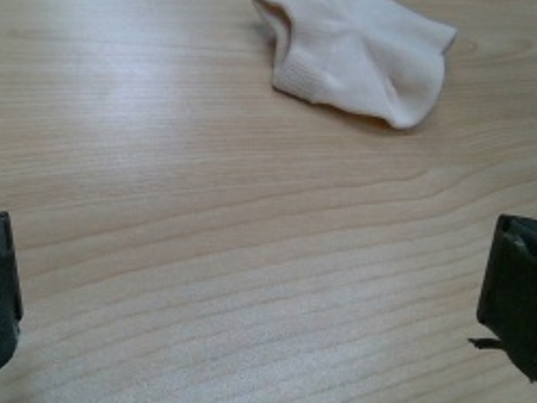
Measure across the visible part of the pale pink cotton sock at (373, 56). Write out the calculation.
Real size ≈ 8.8 cm
Opposite edges: (257, 10), (441, 84)
Apparent size = √((441 - 257)² + (84 - 10)²) = 198 px
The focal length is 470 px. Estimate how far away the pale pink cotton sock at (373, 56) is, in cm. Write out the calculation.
Distance from the camera = focal length · real size / apparent size = 470 · 8.8 / 198 = 20.9 cm
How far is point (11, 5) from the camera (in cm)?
19.8
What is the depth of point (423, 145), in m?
0.199
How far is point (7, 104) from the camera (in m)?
0.161
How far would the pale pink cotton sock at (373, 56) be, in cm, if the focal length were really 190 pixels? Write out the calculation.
Distance from the camera = focal length · real size / apparent size = 190 · 8.8 / 198 = 8.4 cm
